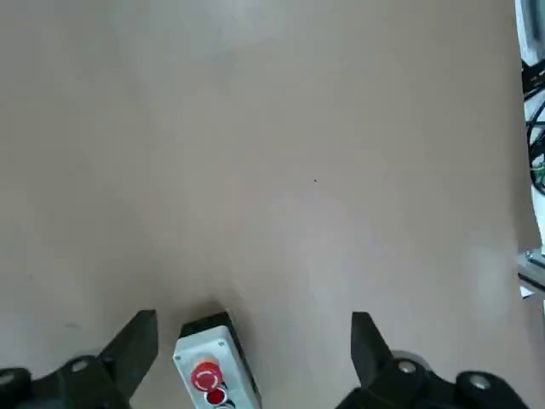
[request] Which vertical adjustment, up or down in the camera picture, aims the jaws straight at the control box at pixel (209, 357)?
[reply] down
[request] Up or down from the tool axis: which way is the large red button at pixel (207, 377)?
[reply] down
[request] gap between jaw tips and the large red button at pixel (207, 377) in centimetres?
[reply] 30.2 centimeters
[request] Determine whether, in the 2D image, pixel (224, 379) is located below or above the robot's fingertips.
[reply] below
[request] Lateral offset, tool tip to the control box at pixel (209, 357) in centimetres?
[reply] left 7.7 centimeters
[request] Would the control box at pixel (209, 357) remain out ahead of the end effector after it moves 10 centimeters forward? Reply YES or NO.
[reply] YES
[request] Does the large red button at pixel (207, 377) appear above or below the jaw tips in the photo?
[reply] below
